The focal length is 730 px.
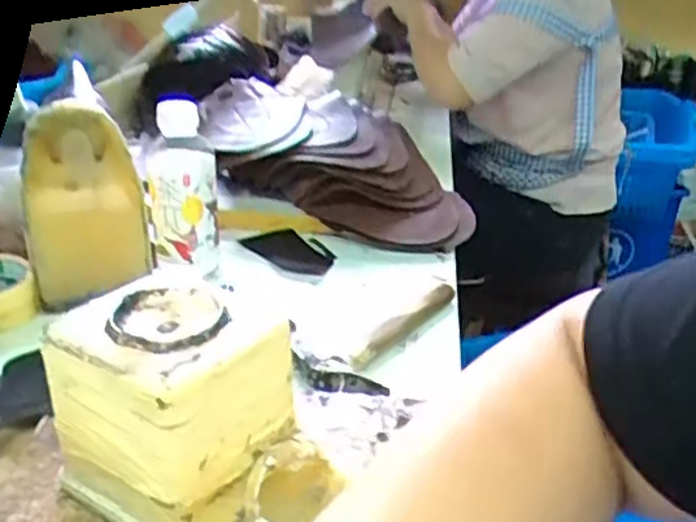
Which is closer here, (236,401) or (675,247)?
(236,401)

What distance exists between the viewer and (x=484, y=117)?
4.238ft

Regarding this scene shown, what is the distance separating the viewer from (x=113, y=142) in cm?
68.0

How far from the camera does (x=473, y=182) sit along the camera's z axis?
1.417m

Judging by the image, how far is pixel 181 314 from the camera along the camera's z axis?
44.1cm

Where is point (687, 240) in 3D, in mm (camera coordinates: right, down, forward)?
(967, -57, 2090)

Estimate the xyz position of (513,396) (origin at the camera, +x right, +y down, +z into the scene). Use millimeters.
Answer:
(70, 57, 309)

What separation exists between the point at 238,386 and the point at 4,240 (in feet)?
1.605

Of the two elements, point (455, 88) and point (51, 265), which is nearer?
point (51, 265)

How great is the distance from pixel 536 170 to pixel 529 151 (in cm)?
4.0

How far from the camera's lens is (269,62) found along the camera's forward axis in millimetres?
1562

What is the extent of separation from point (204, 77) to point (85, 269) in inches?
24.55

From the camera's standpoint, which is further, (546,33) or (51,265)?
(546,33)

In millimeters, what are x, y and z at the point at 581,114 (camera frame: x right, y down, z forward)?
(395, -248, 1244)

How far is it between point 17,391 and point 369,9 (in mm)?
1065

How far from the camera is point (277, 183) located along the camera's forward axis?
94.3 centimetres

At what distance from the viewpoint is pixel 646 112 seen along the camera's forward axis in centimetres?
179.5

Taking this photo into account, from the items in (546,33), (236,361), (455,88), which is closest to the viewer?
(236,361)

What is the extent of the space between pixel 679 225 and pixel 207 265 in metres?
1.604

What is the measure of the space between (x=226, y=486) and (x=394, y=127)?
64.4 cm

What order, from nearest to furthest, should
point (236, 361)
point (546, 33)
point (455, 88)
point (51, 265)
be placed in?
1. point (236, 361)
2. point (51, 265)
3. point (546, 33)
4. point (455, 88)

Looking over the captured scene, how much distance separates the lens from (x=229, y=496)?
0.417 m

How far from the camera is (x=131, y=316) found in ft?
1.431
